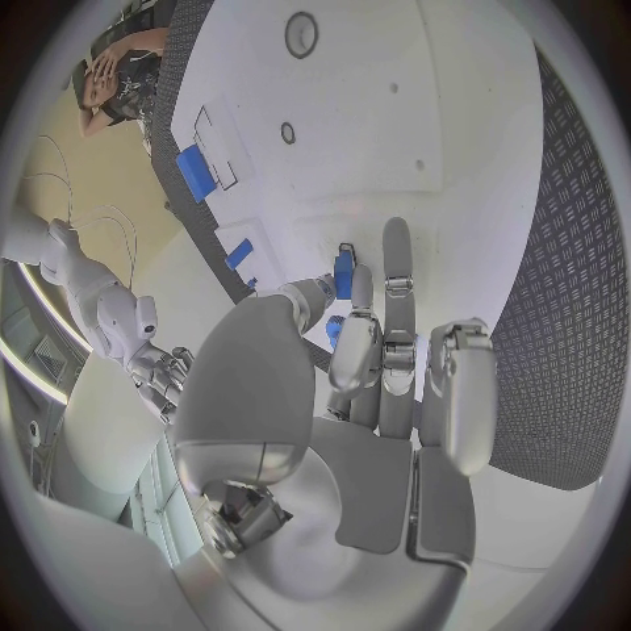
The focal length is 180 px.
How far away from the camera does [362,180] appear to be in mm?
86

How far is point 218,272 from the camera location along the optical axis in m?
0.50

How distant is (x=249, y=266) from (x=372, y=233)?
0.21m

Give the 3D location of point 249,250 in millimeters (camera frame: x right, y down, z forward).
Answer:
(-87, -69, 210)

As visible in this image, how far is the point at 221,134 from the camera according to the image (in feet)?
0.35

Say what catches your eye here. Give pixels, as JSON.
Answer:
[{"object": "small blue peg", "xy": [346, 272]}]

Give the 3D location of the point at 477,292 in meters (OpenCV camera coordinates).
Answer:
(0.097, -0.013, 0.083)

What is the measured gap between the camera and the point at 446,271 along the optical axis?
3.55 inches

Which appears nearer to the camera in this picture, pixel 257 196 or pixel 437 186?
pixel 437 186

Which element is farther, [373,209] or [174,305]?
[174,305]

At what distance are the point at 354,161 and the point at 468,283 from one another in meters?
0.09

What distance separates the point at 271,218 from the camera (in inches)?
6.64

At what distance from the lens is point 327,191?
0.10 metres

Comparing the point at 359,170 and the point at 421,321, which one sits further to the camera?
the point at 421,321

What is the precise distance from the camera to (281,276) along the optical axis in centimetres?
23.4

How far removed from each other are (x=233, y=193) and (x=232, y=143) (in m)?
0.07

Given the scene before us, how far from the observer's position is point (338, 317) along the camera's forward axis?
21.5 centimetres

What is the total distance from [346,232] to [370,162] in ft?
0.15
